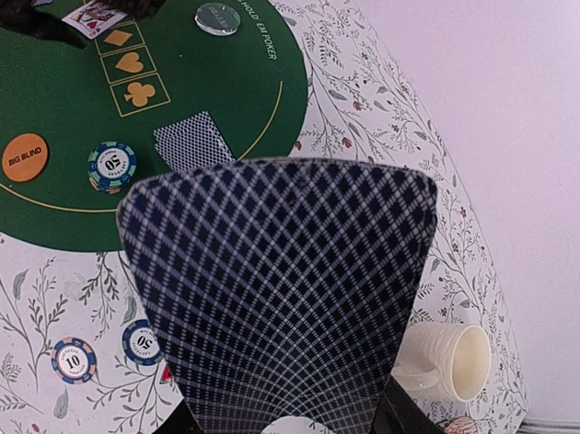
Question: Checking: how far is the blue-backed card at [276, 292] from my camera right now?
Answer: roughly 5.8 cm

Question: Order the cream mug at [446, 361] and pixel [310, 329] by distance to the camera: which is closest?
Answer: pixel [310, 329]

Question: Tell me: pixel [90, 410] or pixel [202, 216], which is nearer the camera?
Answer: pixel [202, 216]

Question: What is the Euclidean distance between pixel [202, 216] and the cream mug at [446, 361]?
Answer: roughly 31.7 cm

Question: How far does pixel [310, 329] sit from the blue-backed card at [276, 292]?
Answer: roughly 1.3 cm

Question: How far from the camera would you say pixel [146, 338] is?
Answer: roughly 23.0 cm

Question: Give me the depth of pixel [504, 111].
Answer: roughly 39.0 cm

